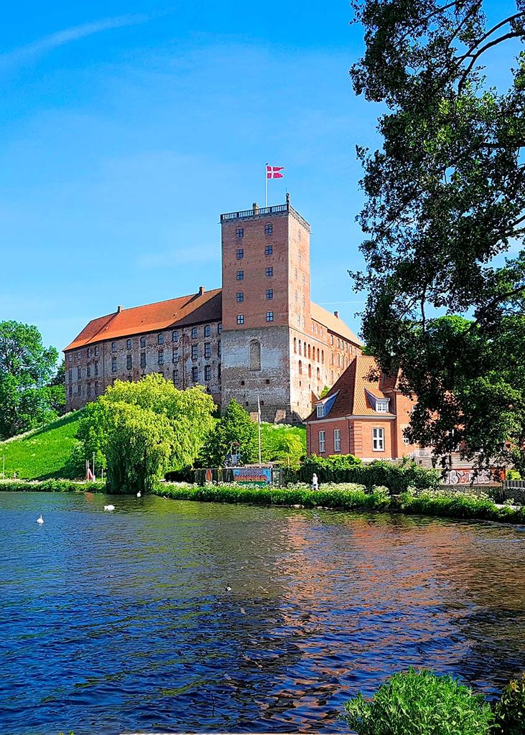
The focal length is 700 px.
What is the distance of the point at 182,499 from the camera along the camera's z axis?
1982 inches

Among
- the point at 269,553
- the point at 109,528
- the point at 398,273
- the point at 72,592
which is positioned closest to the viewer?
the point at 398,273

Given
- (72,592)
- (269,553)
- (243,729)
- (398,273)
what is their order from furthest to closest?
(269,553), (72,592), (398,273), (243,729)

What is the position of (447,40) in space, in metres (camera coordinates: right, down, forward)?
(3.05, -5.40, 11.50)

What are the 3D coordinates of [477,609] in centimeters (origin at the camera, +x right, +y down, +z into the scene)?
(443, 497, 1432)

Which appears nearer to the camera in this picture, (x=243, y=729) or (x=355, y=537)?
(x=243, y=729)

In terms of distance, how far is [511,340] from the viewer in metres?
12.9

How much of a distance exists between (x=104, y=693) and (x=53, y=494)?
56709mm

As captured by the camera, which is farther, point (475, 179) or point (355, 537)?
point (355, 537)

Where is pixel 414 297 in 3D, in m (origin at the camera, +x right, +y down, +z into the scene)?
(2.86, -1.32, 13.09)

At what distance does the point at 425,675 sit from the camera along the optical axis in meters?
6.24

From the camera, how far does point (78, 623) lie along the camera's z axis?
13.7m

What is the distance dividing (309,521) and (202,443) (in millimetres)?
28460

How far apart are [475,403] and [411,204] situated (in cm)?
408

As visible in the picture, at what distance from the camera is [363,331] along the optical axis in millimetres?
13797

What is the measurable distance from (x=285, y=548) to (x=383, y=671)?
13.4 metres

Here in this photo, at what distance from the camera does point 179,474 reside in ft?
196

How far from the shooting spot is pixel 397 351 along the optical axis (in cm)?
1350

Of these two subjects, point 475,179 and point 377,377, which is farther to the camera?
point 377,377

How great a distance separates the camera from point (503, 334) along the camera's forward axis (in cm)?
1308

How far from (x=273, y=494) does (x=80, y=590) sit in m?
27.8

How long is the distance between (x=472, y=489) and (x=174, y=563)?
20773 millimetres

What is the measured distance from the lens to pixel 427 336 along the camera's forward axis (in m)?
13.2
